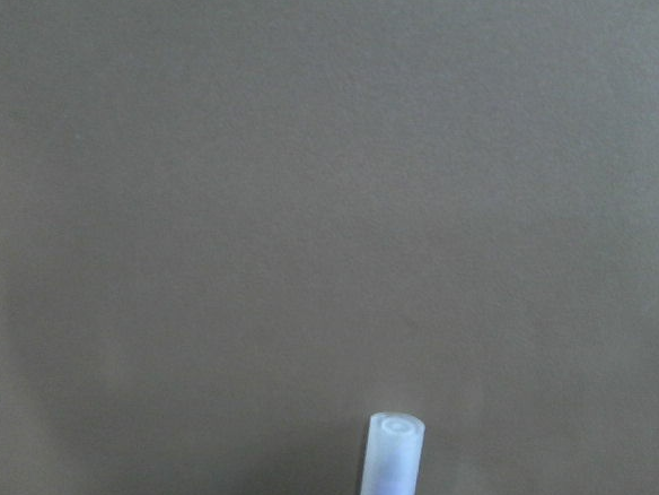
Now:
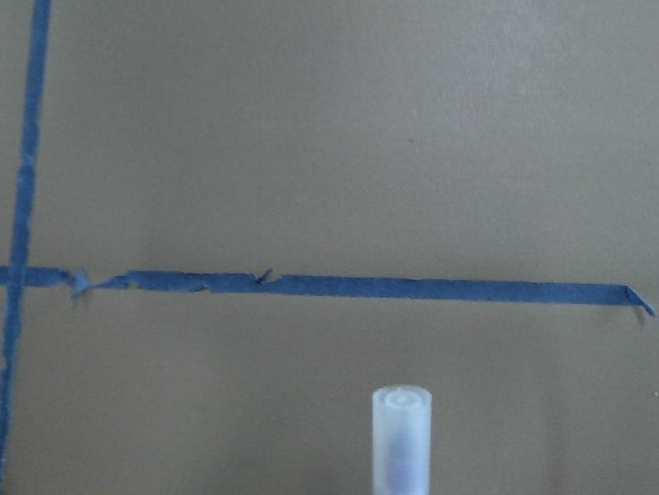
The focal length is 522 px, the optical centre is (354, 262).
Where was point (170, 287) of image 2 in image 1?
out of view
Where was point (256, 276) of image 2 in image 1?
out of view
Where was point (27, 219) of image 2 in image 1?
out of view
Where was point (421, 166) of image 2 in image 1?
out of view
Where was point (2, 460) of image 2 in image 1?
out of view
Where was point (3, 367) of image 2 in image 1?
out of view
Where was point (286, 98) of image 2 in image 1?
out of view
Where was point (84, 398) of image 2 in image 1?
out of view
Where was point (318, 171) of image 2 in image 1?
out of view
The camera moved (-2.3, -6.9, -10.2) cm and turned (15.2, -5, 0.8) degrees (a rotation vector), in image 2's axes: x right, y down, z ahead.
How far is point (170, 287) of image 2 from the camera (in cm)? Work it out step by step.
Match in image 1: out of view, so can't triangulate
Depth ≈ 26.6 cm
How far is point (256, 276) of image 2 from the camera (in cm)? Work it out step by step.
Match in image 1: out of view, so can't triangulate
Depth ≈ 26.4 cm
